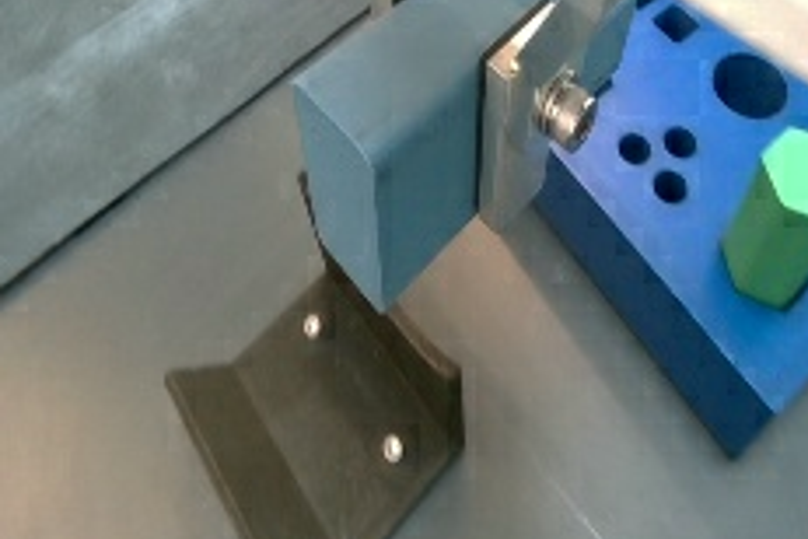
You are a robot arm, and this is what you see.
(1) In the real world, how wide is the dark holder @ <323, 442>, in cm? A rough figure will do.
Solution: Width-wise, the dark holder @ <323, 442> comes in at 11 centimeters.
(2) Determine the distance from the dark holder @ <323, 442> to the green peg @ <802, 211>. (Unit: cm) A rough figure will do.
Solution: Taking depth into account, the dark holder @ <323, 442> and the green peg @ <802, 211> are 24 centimeters apart.
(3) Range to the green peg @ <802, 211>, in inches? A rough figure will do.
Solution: In this image, the depth of the green peg @ <802, 211> is roughly 9 inches.
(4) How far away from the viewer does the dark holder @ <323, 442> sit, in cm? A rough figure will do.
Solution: From the viewpoint of this photo, the dark holder @ <323, 442> is 29 centimeters away.
